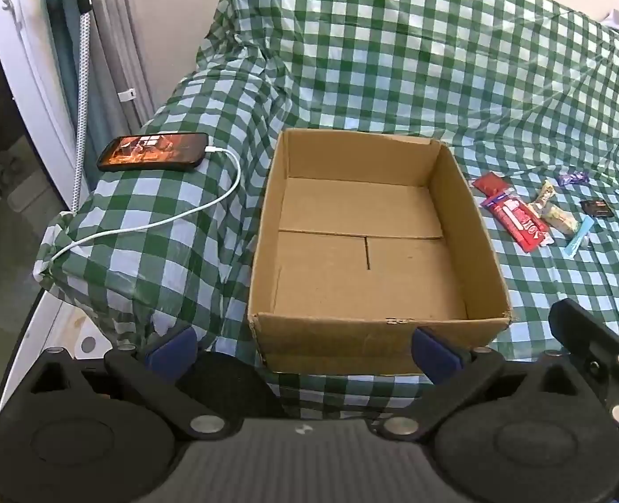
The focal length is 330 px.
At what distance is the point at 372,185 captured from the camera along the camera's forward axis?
23.18 inches

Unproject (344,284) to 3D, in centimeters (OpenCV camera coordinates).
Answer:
(4.9, 4.6, 45.4)

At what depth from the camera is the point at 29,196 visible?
33.71 inches

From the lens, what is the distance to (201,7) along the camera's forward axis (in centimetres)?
76.2

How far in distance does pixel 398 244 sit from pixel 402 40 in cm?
51.8

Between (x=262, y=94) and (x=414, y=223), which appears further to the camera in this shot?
(x=262, y=94)

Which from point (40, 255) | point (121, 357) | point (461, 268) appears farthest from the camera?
point (461, 268)

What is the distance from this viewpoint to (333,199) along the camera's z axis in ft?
1.84

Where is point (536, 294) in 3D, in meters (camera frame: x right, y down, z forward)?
(0.385, 0.074, 0.458)

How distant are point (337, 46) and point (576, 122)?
28.05 inches

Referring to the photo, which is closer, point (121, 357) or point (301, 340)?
point (121, 357)

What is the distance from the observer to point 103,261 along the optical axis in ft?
0.98

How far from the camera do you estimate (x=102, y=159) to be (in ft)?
1.30

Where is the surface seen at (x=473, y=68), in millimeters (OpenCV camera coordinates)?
(408, -453, 650)

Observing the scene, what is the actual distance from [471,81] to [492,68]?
0.07 m

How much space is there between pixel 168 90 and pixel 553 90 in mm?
1220

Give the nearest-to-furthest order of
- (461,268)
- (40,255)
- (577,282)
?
1. (40,255)
2. (461,268)
3. (577,282)

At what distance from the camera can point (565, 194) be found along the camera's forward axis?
62.4 centimetres

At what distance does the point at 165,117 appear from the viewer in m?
0.49

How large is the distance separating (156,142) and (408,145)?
1.323ft

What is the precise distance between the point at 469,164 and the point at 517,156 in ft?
0.55

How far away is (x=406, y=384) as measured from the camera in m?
0.40

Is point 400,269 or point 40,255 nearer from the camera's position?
point 40,255
